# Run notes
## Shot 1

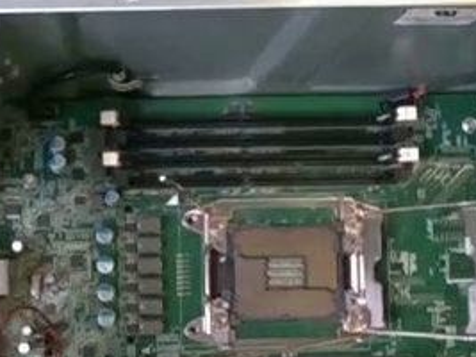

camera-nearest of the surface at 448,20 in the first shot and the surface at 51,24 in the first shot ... The surface at 51,24 in the first shot.
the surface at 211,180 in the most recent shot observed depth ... 36 centimeters.
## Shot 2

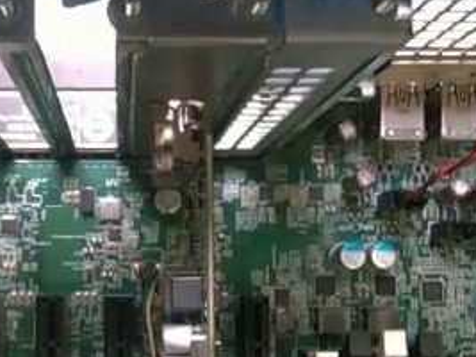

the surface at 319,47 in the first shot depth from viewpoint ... 30 centimeters.
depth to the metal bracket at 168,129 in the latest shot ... 17 centimeters.
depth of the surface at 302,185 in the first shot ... 37 centimeters.
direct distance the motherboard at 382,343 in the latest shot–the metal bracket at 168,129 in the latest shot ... 9 centimeters.
